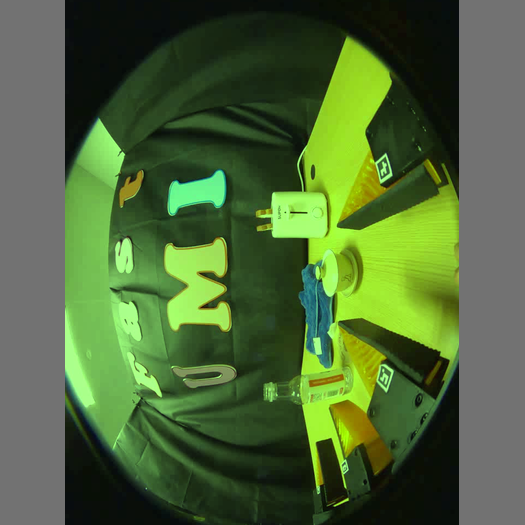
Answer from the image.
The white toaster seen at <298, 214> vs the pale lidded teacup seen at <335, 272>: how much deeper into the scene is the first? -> 0.154 metres
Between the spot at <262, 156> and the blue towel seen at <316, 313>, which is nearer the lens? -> the blue towel seen at <316, 313>
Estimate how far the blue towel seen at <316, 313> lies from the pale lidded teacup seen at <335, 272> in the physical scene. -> 0.208 metres
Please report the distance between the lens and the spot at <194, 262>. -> 0.646 metres
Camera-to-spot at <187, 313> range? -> 0.646 metres
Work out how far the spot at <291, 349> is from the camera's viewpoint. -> 0.708 metres
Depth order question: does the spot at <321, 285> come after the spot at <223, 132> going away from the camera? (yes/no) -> no
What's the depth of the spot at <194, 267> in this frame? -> 0.646 metres
